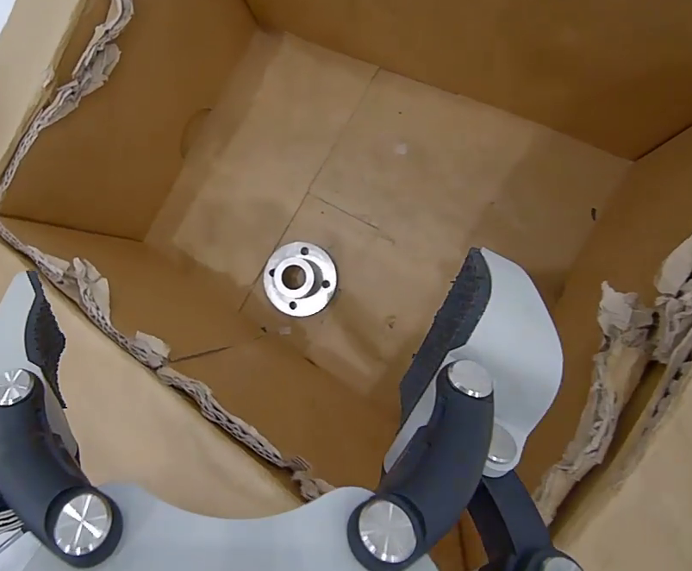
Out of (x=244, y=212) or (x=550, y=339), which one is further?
(x=244, y=212)

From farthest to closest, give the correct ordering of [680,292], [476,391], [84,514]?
[680,292], [476,391], [84,514]

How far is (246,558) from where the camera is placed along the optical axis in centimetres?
6.4

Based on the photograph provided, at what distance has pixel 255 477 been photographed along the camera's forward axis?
162 millimetres

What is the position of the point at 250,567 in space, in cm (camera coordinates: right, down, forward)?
(-1.5, 4.3, 6.4)

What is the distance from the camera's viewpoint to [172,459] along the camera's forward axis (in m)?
0.169

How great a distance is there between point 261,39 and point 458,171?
0.196 m

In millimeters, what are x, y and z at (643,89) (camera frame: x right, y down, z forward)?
(150, -98, 223)

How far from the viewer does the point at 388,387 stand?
31.0cm

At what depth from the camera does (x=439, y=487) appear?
7.5 centimetres

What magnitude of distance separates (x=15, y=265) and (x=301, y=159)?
0.213m

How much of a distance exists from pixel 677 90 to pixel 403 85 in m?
0.161

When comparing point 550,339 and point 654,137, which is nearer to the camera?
point 550,339

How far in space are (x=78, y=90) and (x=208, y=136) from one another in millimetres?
130

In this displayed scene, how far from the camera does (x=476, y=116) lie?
30.0 cm

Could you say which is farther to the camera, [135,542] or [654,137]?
[654,137]

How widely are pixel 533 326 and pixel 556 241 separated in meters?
0.226

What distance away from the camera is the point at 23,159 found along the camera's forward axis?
20.1cm

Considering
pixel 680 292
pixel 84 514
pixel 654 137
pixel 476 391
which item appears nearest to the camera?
pixel 84 514

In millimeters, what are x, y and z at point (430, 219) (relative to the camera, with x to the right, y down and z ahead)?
(56, -46, 306)

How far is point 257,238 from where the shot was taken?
32.8 cm

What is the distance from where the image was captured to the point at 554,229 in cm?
29.5
